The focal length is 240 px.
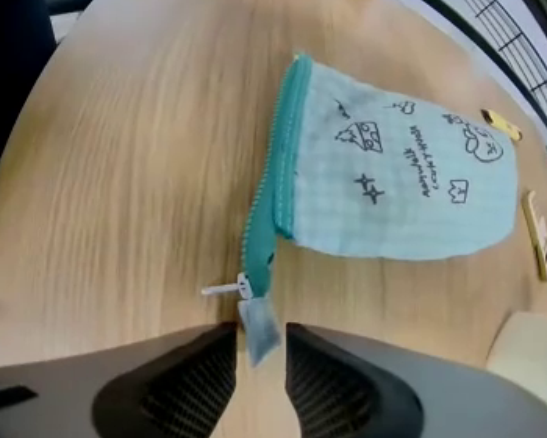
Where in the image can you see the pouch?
[403, 179]

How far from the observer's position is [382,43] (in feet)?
0.735

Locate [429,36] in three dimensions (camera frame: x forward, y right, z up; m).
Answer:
(0.292, 0.265, 0.302)

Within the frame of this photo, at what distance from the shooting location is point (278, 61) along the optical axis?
0.167 meters

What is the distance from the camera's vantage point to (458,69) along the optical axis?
0.301 meters

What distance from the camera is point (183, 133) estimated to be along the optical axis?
13.9 cm

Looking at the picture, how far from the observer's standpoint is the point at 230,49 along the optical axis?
0.157 meters

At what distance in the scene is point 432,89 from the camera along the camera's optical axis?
23.7 centimetres

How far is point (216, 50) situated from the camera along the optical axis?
0.501 ft

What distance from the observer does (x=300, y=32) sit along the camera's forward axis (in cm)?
18.2
